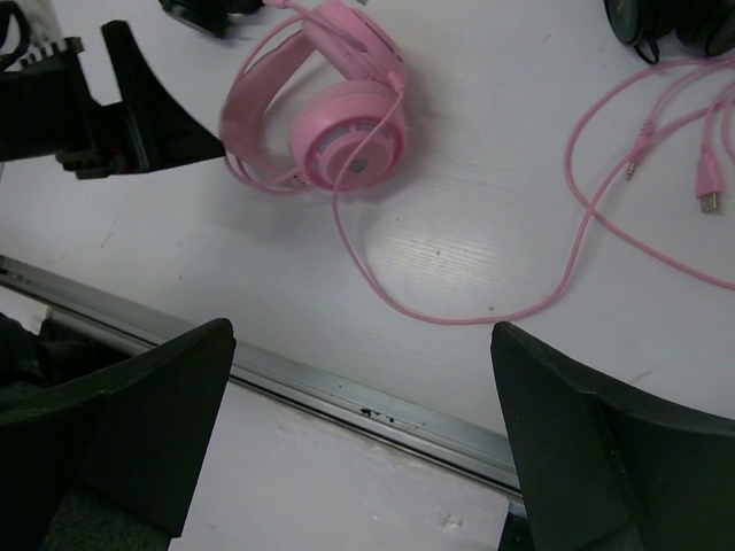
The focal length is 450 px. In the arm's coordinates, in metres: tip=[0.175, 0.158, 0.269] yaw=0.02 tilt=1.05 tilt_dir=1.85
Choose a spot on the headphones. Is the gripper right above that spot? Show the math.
Headphones: at (345, 126)
Spot straight below the gripper: (494, 331)
Gap right in the image ≈ -0.096 m
Gap up in the image ≈ 0.159 m
Image right, in the arm's axes = (cos(yaw), sin(yaw)) = (cos(0.02), sin(0.02)) = (1.000, 0.020)
Image up, in the arm's axes = (-sin(yaw), cos(yaw)) = (-0.020, 1.000)
Move = gap right × image right + gap up × image up = -0.096 × (1.000, 0.020) + 0.159 × (-0.020, 1.000) = (-0.099, 0.157) m
New position = tip + move = (0.175, 0.158) + (-0.099, 0.157) = (0.076, 0.315) m
Distance to move = √((-0.099)² + 0.157²) = 0.186 m
Lined up (within 0.02 m)? 0.186 ≥ 0.02, so no
